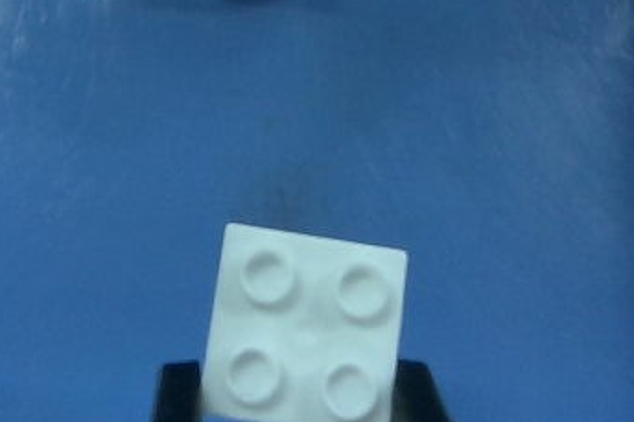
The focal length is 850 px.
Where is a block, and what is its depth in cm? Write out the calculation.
Location: (305, 332)
Edges: (213, 318), (397, 347)
Apparent size = √((397 - 213)² + (347 - 318)²) = 186 px
Real size ≈ 3.1 cm
Depth = focal length · real size / apparent size = 850 · 3.1 / 186 = 14.2 cm
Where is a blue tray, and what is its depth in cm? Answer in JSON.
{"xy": [533, 78], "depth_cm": 24.6}
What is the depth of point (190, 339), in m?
0.225
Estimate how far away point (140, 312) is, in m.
0.226
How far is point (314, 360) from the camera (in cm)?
14.2
